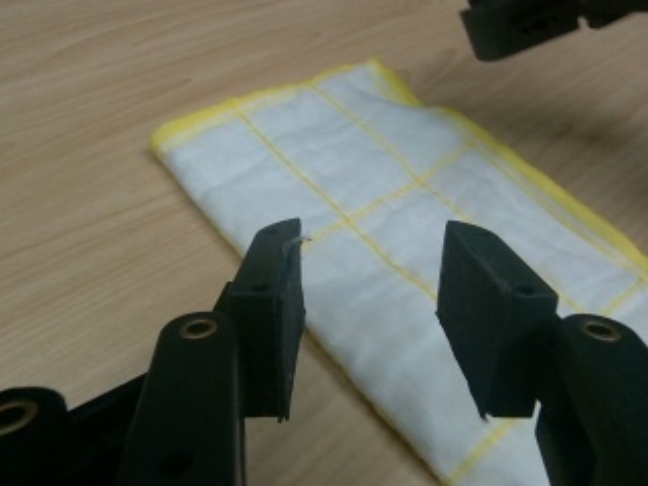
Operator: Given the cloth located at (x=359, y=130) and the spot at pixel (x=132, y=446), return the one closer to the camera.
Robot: spot at pixel (x=132, y=446)
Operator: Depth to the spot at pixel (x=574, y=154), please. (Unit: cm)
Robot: 24.2
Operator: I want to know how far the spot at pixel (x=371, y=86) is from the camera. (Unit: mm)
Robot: 248
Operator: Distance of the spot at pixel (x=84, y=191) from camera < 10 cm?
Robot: No.
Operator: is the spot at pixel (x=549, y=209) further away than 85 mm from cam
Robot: Yes.
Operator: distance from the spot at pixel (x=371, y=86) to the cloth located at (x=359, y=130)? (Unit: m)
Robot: 0.039
